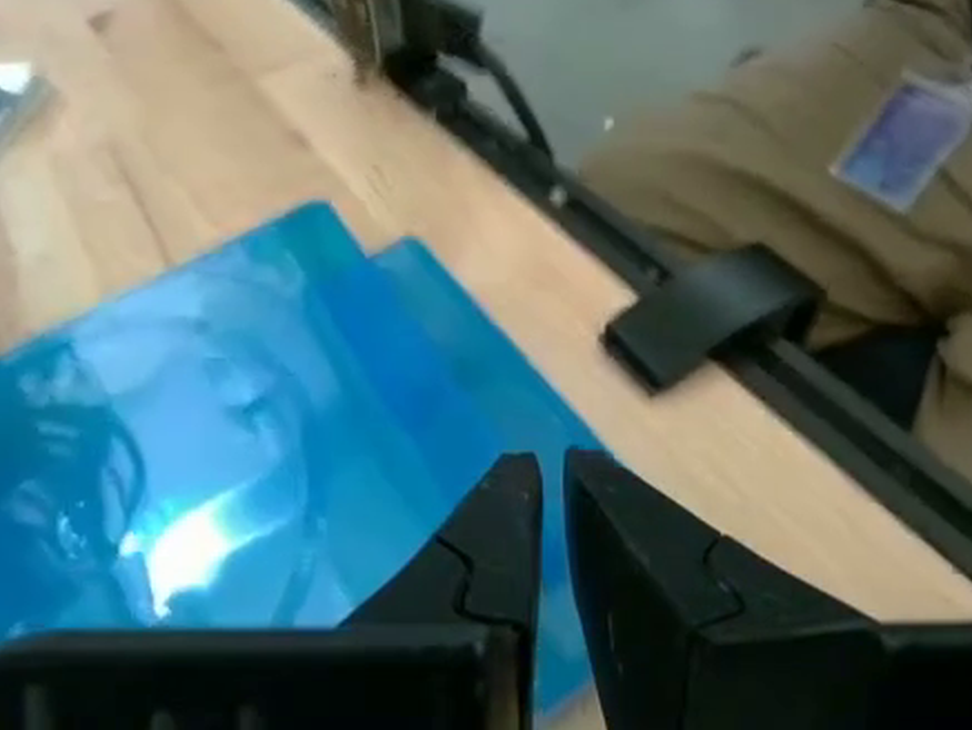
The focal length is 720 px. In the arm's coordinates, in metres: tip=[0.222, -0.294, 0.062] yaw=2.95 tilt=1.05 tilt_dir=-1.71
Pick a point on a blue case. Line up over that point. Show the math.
Blue case: pixel (196, 466)
Where the gripper would land: (551, 620)
Error right in the picture ~ -0.082 m
Error up in the picture ~ 0.032 m
Picture right, in the arm's axes = (cos(yaw), sin(yaw)) = (cos(2.95), sin(2.95)) = (-0.982, 0.190)
Picture up, in the arm's axes = (-sin(yaw), cos(yaw)) = (-0.190, -0.982)
Move = error right * picture right + error up * picture up = -0.082 * (-0.982, 0.190) + 0.032 * (-0.190, -0.982) = (0.074, -0.047) m
Target = tip + move = (0.222, -0.294) + (0.074, -0.047) = (0.296, -0.341) m
Length of the move = sqrt(0.074**2 + (-0.047)**2) = 0.088 m
Lined up before moving (within 0.02 m)? 0.088 >= 0.02, so no
